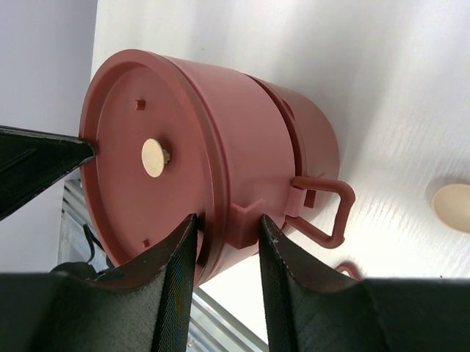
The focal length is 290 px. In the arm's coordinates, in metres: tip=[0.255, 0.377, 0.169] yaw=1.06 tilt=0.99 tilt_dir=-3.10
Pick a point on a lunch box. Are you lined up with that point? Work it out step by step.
Lunch box: pixel (220, 147)
Spot straight below the gripper: (328, 191)
Gap right in the image ≈ 0.011 m (measured in the arm's xy plane; from this camera angle, the point appears left of the landing spot)
Gap up in the image ≈ 0.035 m
Image right, in the arm's axes = (cos(yaw), sin(yaw)) = (cos(1.06), sin(1.06)) = (0.489, 0.872)
Image up, in the arm's axes = (-sin(yaw), cos(yaw)) = (-0.872, 0.489)
Move = gap right × image right + gap up × image up = 0.011 × (0.489, 0.872) + 0.035 × (-0.872, 0.489) = (-0.025, 0.027) m
Target = tip + move = (0.255, 0.377) + (-0.025, 0.027) = (0.230, 0.404) m
Length of the move = √((-0.025)² + 0.027²) = 0.037 m
Lined up (within 0.02 m)? 0.037 ≥ 0.02, so no
